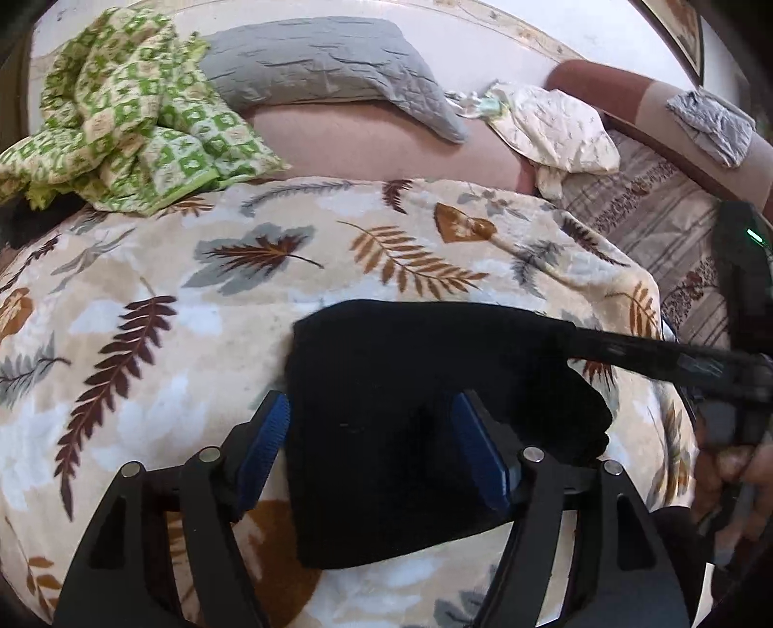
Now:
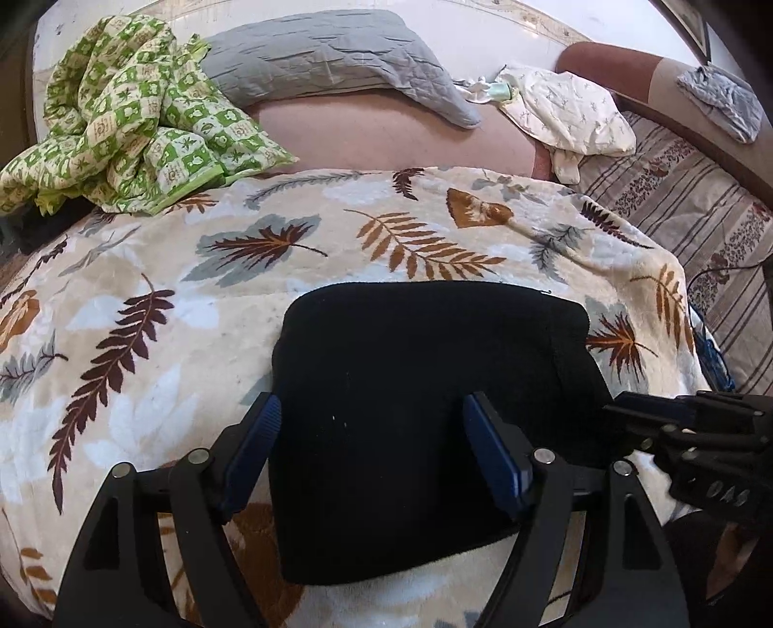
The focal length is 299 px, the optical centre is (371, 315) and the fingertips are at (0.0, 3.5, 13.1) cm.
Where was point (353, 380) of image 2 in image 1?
[363, 389]
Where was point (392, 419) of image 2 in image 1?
[397, 421]
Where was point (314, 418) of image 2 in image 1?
[323, 421]
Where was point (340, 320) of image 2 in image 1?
[348, 335]
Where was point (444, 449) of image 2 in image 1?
[442, 447]
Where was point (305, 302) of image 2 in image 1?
[315, 318]
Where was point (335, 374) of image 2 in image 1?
[346, 383]
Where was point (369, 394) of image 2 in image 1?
[377, 401]
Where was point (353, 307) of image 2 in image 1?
[359, 323]
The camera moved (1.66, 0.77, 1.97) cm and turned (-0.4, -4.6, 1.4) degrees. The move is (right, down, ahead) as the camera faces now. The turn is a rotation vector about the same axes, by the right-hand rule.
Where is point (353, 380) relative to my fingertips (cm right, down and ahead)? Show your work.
Same point in image 1: (363, 389)
Lens distortion: small
With the camera's turn undone = (363, 389) rotated by (0.4, 4.6, -1.4) degrees = (389, 387)
Parallax in x = 389 - 353 = 36 px
Pixels from centre = 389 - 371 = 18 px
Depth = (focal length × move right - pixels from centre × move ahead) / parallax = (299 × 1.66 - 18 × 1.97) / 36 = (496.34 - 35.46) / 36 = 460.88 / 36 = 12.8 cm
Right of the camera = (x - centre x) × depth / focal length = (353 - 371) × 12.8 / 299 = -0.8 cm
Down from the camera = (y - centre y) × depth / focal length = (380 - 315) × 12.8 / 299 = 2.8 cm
From the fingertips = (right, down, depth) - fingertips = (-0.8, 2.8, 12.8) - (0.0, 3.5, 13.1) = (-0.8, -0.7, -0.3) cm
Between the fingers? yes
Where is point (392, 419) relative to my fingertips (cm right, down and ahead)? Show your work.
Same point in image 1: (397, 421)
Lens distortion: small
With the camera's turn undone = (397, 421) rotated by (0.4, 4.6, -1.4) degrees = (424, 419)
Parallax in x = 424 - 392 = 32 px
Pixels from centre = 424 - 371 = 53 px
Depth = (focal length × move right - pixels from centre × move ahead) / parallax = (299 × 1.66 - 53 × 1.97) / 32 = (496.34 - 104.41) / 32 = 391.93 / 32 = 12.2 cm
Right of the camera ≈ 0.9 cm
Down from the camera ≈ 4.4 cm
From the fingertips = (right, down, depth) - fingertips = (0.9, 4.4, 12.2) - (0.0, 3.5, 13.1) = (0.9, 0.9, -0.9) cm
Between the fingers? yes
